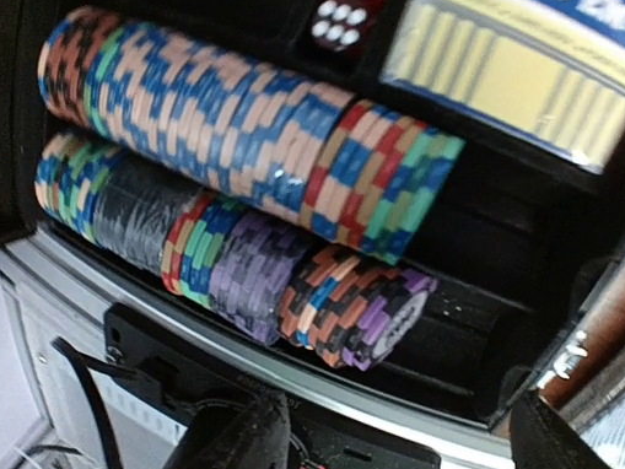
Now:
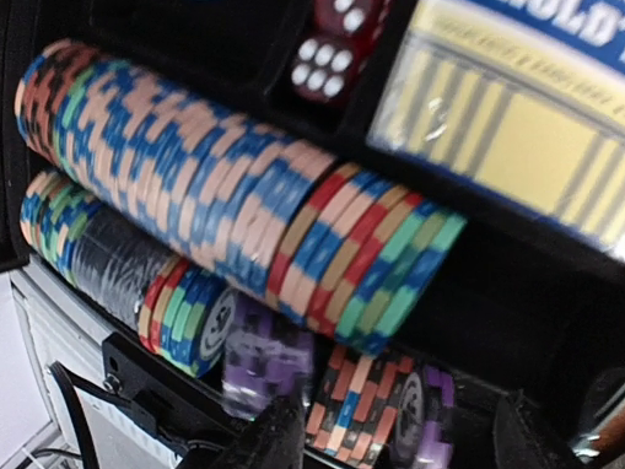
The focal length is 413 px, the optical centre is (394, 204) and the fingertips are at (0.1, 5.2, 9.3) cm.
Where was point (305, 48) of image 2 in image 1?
[324, 7]
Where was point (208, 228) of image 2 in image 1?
[249, 153]
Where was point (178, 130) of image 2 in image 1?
[217, 74]
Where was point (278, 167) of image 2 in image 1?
[311, 99]
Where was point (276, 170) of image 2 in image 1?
[310, 101]
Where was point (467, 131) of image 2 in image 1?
[461, 68]
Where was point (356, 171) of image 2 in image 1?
[372, 104]
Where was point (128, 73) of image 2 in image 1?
[159, 31]
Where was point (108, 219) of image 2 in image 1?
[129, 171]
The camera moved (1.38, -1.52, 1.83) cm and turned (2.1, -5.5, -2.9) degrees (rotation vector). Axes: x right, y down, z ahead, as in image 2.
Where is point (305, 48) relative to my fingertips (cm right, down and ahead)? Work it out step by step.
Same point in image 1: (324, 7)
Lens distortion: large, but it mostly cancels out here
Corrected for the turn = (324, 7) rotated by (-2.1, 5.5, 2.9) degrees = (374, 25)
Disparity in x = 374 - 305 = 69 px
Pixels from centre = 374 - 394 = -20 px
Depth = (focal length · move right - pixels from centre · move ahead) / disparity = (413 · 1.38 - (-20) · 1.83) / 69 = (569.94 - (-36.6)) / 69 = 606.54 / 69 = 8.8 cm
Right of the camera ≈ -2.0 cm
Down from the camera ≈ -3.6 cm
From the fingertips = (right, down, depth) - fingertips = (-2.0, -3.6, 8.8) - (0.1, 5.2, 9.3) = (-2.1, -8.8, -0.5) cm
Between the fingers? no
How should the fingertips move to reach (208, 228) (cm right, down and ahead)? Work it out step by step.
Same point in image 1: (249, 153)
Lens distortion: large, but it mostly cancels out here
Corrected for the turn = (249, 153) rotated by (-2.1, 5.5, 2.9) degrees = (295, 163)
Disparity in x = 295 - 208 = 87 px
Pixels from centre = 295 - 394 = -99 px
Depth = (focal length · move right - pixels from centre · move ahead) / disparity = (413 · 1.38 - (-99) · 1.83) / 87 = (569.94 - (-181.17)) / 87 = 751.11 / 87 = 8.6 cm
Right of the camera ≈ -4.2 cm
Down from the camera ≈ 0.5 cm
From the fingertips = (right, down, depth) - fingertips = (-4.2, 0.5, 8.6) - (0.1, 5.2, 9.3) = (-4.3, -4.7, -0.7) cm
Between the fingers? no
